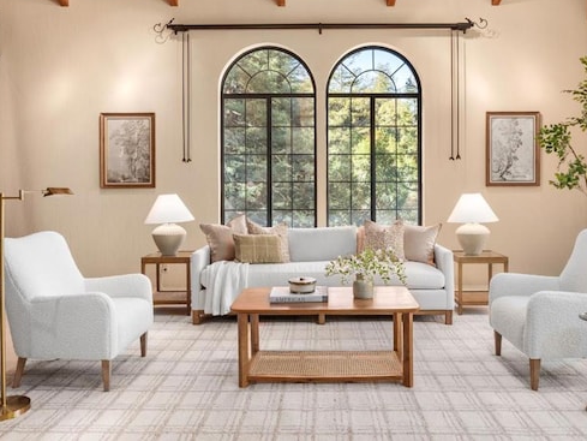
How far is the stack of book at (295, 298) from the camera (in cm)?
358.5
